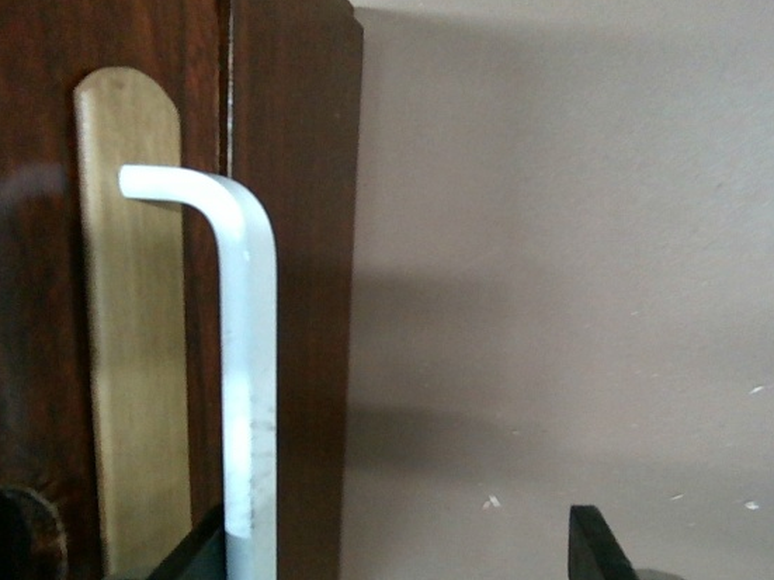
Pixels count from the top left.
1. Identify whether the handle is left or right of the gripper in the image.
left
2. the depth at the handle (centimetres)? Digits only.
11.7
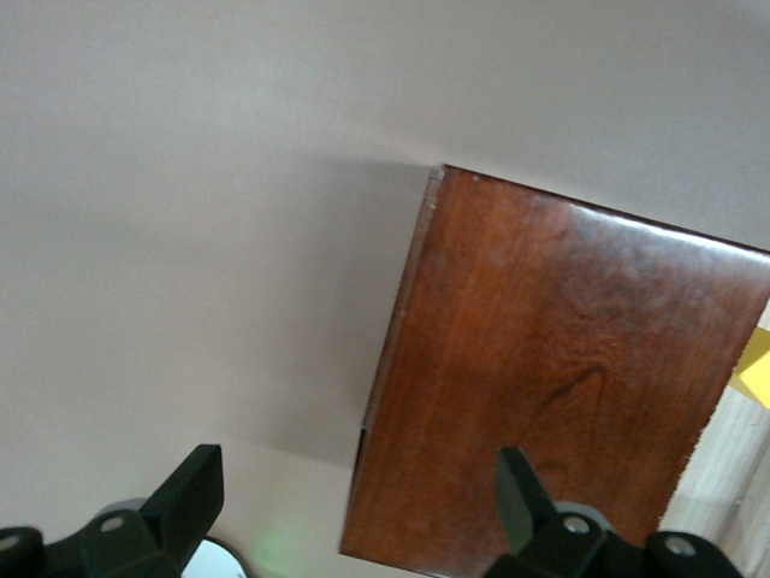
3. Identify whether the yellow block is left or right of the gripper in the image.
right
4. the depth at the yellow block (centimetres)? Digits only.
39.5
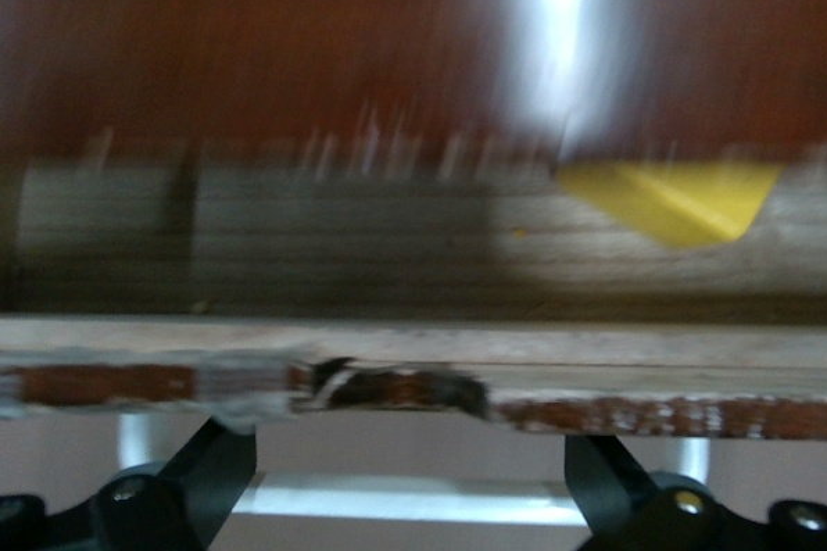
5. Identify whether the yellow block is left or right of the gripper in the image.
right
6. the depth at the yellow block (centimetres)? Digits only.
13.9
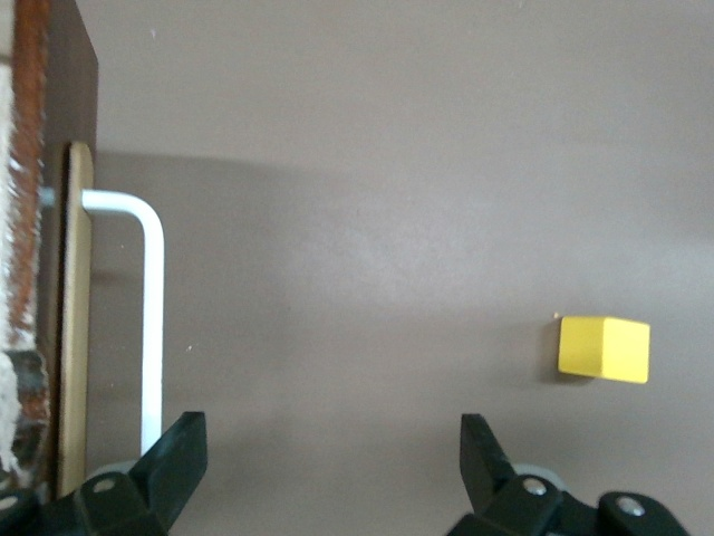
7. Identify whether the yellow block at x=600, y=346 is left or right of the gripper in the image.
right
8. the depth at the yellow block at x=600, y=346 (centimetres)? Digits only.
34.6
